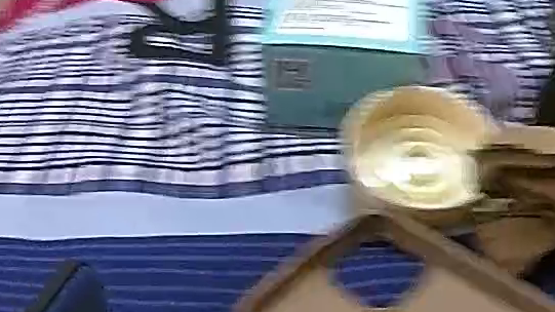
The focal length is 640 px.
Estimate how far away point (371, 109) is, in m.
0.26
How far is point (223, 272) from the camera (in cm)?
21.2
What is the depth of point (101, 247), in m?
0.22
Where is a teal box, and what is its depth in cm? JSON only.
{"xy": [346, 25], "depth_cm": 27.3}
